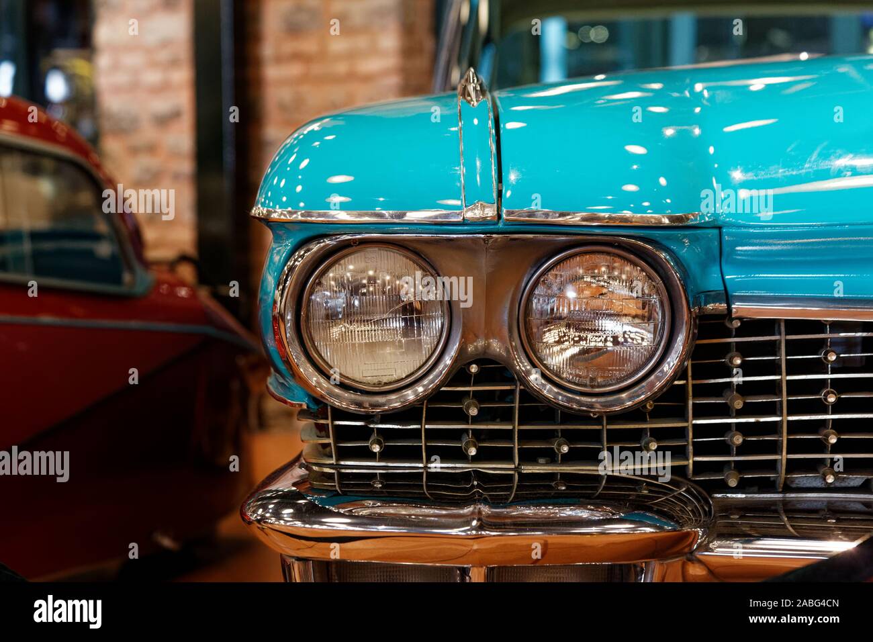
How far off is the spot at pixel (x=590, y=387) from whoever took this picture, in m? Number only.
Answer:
1.237
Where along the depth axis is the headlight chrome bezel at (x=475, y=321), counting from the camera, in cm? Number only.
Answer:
124.5
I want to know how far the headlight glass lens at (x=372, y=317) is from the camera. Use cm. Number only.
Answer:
124.3
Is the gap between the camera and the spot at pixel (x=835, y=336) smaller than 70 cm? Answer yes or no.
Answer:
no
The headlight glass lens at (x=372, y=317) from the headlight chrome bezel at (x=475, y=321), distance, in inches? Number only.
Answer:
4.1
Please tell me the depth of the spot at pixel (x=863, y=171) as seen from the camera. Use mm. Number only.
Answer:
1197
